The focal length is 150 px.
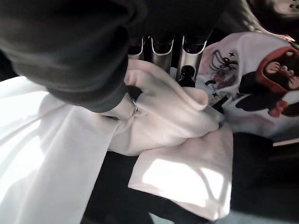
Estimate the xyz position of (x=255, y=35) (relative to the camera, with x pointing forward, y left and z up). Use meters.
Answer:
(0.111, -0.086, 0.063)

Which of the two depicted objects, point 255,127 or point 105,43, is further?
point 255,127

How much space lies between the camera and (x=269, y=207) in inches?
4.40

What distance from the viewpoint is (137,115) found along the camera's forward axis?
0.318 feet

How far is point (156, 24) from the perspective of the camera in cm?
6.5

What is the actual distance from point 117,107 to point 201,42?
6.1 cm

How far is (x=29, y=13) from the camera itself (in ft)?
0.111

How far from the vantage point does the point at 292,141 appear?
4.45 inches

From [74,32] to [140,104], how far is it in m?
0.055

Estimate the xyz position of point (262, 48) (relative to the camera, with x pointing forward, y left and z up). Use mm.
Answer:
(112, -92, 54)

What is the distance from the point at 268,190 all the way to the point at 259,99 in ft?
0.237

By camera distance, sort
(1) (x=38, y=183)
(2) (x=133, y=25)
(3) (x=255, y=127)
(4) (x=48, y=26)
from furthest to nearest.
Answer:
1. (3) (x=255, y=127)
2. (1) (x=38, y=183)
3. (2) (x=133, y=25)
4. (4) (x=48, y=26)

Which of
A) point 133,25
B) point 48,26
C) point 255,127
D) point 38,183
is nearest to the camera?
point 48,26

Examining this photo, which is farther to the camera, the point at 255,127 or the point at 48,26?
the point at 255,127

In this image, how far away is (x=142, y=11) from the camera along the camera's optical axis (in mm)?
53

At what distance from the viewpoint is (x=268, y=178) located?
0.117m

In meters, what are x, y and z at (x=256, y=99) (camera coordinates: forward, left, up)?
(0.119, -0.092, 0.016)

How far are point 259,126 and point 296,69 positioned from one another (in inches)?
1.87

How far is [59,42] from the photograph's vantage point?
4.0 cm

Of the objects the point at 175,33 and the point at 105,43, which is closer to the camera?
the point at 105,43

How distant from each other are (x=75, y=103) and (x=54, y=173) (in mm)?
53

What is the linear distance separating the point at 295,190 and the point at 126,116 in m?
0.135

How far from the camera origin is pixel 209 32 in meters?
0.076
